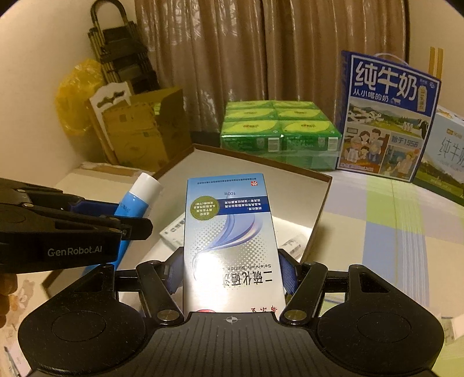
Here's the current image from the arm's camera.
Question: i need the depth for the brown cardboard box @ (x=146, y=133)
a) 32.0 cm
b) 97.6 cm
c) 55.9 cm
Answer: b)

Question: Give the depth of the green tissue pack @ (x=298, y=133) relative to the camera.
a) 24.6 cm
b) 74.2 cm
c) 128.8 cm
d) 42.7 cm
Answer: d)

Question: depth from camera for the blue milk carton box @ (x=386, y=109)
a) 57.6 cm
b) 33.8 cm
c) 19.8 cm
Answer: b)

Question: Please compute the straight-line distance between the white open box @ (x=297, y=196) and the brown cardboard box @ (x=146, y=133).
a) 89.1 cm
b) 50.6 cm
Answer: a)

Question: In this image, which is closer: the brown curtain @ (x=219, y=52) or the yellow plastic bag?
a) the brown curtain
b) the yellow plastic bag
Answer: b)

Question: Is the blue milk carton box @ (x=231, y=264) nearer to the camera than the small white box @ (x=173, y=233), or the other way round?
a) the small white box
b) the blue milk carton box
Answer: b)

